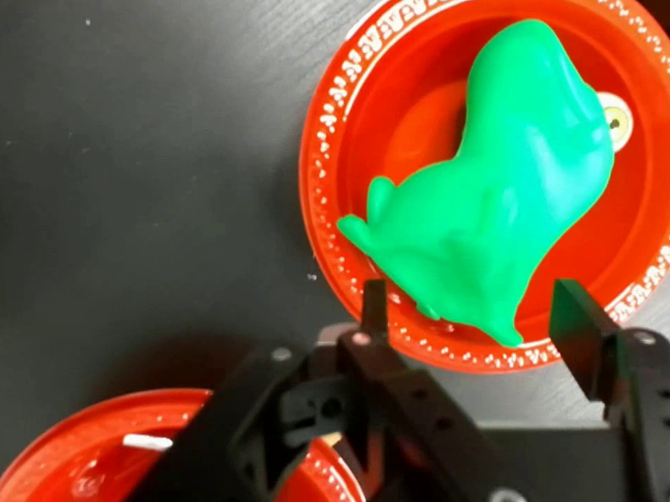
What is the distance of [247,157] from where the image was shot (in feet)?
0.826

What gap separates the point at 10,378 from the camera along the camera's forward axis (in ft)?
0.884

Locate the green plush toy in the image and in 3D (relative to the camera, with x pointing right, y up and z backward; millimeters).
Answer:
(510,182), at (66, 26, -189)

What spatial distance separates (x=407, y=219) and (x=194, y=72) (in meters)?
0.124

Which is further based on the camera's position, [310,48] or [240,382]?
[310,48]

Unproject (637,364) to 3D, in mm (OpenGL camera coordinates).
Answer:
(64, -24, -103)

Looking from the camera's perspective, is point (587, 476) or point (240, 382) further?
point (240, 382)

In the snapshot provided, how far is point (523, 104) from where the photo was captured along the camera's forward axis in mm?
191

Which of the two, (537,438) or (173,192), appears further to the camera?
(173,192)

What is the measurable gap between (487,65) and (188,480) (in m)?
0.183

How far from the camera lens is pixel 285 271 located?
10.45 inches

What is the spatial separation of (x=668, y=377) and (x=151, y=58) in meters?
0.235

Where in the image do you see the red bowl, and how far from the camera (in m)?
(405, 142), 0.250 m

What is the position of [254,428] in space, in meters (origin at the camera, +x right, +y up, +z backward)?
(-0.015, -0.032, -0.095)

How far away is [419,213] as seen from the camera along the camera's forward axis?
19.7cm

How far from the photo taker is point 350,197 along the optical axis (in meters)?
0.226

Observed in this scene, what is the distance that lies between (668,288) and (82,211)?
31.7 centimetres

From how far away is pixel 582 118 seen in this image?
0.629 feet

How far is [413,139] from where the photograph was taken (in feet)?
0.822
